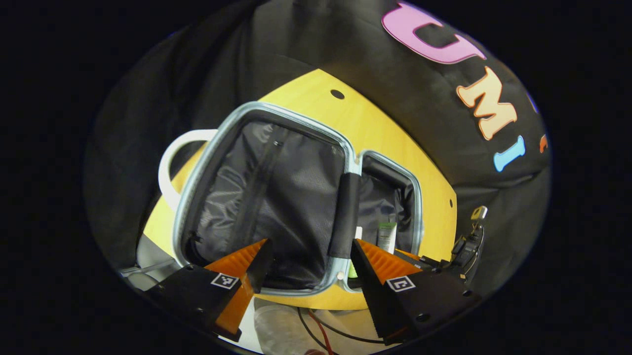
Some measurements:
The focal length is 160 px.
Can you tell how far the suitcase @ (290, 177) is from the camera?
Somewhere near 25.0 centimeters.

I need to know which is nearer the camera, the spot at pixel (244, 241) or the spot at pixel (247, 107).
Closer: the spot at pixel (244, 241)

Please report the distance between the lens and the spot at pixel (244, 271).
Roughly 7.7 centimeters from the viewpoint.

